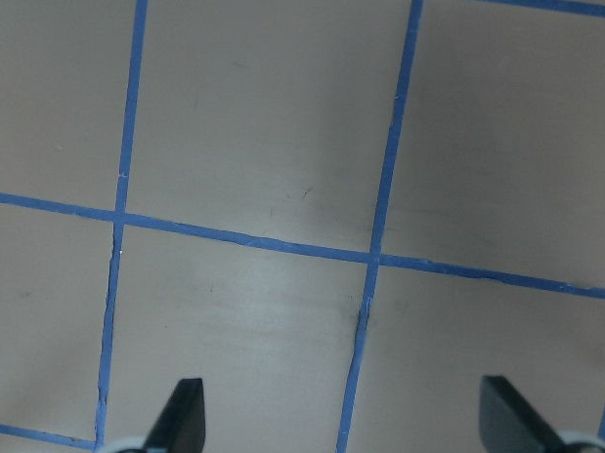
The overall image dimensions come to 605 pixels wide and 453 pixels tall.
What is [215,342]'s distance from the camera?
0.437 meters

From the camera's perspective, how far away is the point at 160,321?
438 mm

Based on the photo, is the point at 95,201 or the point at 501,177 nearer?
the point at 501,177

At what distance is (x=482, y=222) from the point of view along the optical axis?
1.332ft

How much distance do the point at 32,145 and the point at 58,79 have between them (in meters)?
0.067

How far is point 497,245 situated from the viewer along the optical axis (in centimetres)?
40.8

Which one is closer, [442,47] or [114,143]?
[442,47]

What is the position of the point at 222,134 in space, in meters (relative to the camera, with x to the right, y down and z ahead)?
(-0.073, -0.084, 0.411)

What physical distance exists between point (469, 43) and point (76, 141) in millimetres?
364

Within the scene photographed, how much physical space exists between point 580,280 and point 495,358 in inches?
4.11

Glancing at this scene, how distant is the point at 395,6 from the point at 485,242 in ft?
0.730

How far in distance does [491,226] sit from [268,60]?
0.249 meters

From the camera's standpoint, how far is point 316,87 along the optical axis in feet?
1.312

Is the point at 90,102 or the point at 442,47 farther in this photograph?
the point at 90,102

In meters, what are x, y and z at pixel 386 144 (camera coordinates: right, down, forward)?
(0.075, -0.073, 0.403)

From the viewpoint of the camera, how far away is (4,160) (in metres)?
0.427

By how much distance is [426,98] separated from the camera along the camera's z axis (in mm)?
395

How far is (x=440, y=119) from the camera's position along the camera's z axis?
0.397 meters

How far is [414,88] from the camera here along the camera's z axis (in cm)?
39.5

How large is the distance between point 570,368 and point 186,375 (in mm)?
364

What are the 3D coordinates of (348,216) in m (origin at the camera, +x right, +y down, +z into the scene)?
(0.042, -0.009, 0.413)
